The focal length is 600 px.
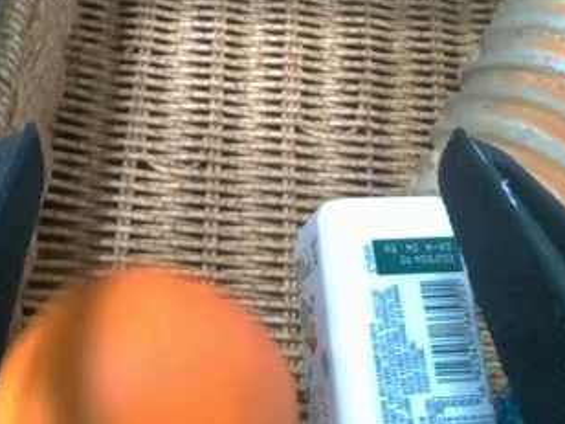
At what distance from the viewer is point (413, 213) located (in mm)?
173

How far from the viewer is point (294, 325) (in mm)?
206

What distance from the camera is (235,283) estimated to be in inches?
8.20

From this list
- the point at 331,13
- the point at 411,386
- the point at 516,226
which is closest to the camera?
the point at 516,226

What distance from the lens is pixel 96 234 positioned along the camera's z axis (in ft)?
0.66

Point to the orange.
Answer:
(145, 384)

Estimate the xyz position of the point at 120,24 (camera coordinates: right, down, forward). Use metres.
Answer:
(-0.063, -0.073, 0.223)

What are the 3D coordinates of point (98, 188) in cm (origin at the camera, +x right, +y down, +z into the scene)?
(-6.5, -0.8, 20.5)

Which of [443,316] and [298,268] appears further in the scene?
[298,268]

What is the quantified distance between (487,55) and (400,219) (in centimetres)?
8.3

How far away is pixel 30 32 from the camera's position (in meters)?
0.15

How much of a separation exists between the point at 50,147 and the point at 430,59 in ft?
0.51

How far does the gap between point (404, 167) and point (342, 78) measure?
0.141ft

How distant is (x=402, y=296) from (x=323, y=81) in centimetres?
10.3

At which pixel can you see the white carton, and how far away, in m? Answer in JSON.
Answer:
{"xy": [402, 340], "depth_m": 0.164}

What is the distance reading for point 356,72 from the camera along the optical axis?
0.796 feet

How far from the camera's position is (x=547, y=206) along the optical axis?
4.42 inches

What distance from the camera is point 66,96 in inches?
8.15

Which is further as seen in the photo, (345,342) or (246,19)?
(246,19)
